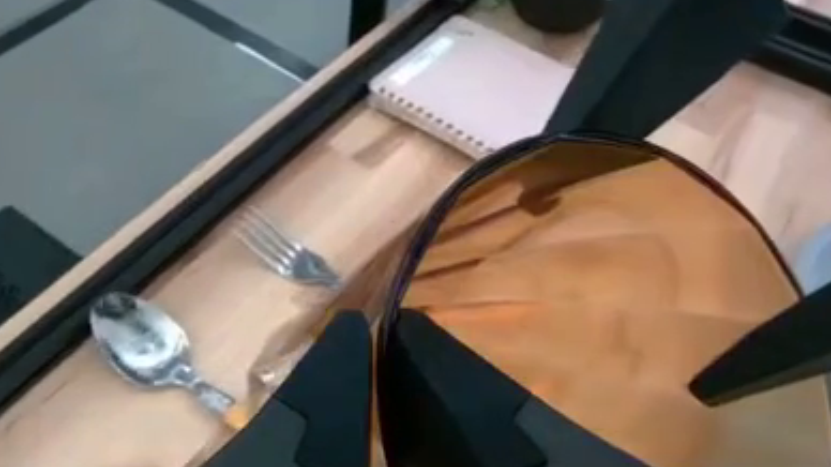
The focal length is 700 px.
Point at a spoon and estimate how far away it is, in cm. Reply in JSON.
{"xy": [144, 343], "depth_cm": 38.5}
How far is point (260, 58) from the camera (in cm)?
203.1
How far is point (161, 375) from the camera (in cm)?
38.5
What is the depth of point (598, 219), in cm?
14.2
